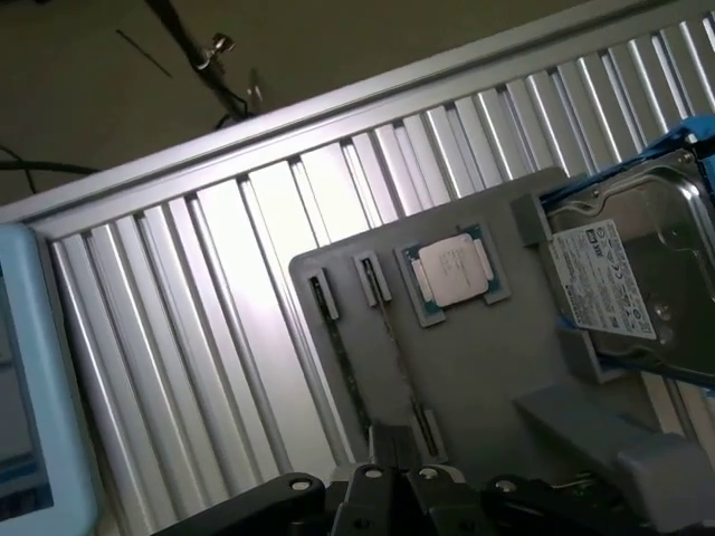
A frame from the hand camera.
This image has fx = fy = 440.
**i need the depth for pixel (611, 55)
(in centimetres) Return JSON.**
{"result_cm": 32.3}

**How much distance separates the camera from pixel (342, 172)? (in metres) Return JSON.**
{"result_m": 0.320}

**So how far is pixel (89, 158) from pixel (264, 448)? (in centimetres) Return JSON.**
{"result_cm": 122.8}

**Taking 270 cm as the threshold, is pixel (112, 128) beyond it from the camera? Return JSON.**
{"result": false}

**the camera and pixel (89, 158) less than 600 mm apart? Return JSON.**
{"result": false}

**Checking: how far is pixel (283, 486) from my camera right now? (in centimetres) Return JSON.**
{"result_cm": 10.0}

